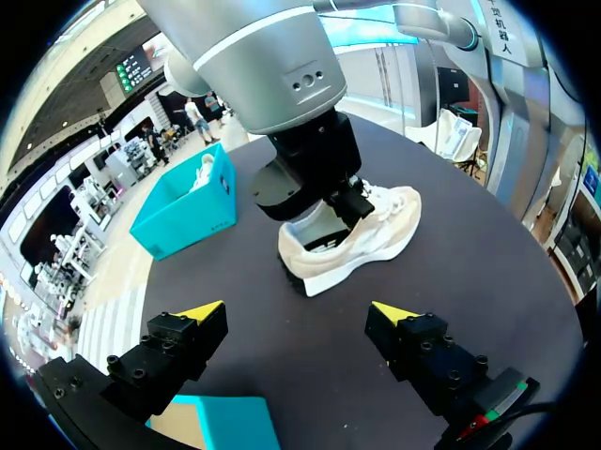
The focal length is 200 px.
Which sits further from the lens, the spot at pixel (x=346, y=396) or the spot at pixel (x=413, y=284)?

The spot at pixel (x=413, y=284).

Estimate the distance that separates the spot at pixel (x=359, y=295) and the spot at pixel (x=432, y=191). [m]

Roughly 0.315 m.

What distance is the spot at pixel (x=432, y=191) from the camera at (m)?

Roughly 0.393 m.

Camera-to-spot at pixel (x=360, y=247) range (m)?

Roughly 0.276 m.

